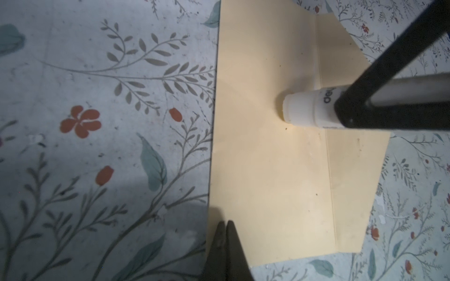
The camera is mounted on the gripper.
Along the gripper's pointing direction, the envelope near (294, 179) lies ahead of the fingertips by 1.5 inches.
